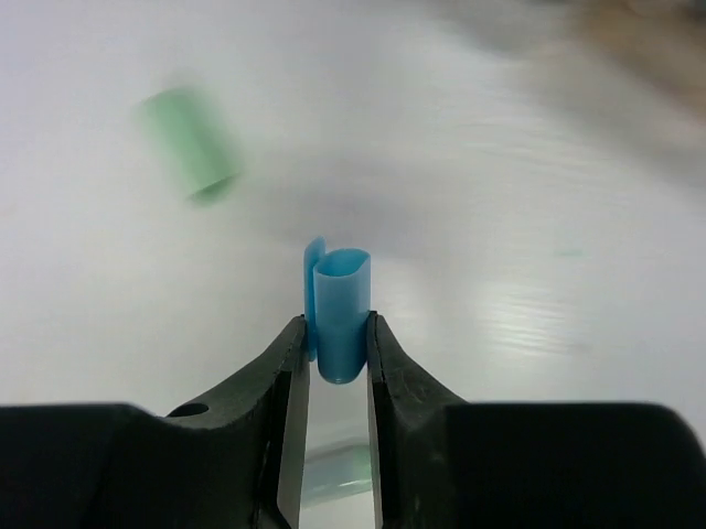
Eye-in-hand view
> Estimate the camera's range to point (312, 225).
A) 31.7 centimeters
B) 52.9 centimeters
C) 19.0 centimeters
C
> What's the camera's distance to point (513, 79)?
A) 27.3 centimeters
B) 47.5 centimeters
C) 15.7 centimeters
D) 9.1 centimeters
C
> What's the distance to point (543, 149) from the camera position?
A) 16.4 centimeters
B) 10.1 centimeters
A
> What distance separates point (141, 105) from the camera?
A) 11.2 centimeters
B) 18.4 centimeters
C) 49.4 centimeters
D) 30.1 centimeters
B
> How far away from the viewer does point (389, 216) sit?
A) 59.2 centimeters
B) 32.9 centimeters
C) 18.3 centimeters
C
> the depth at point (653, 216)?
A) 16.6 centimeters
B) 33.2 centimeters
A
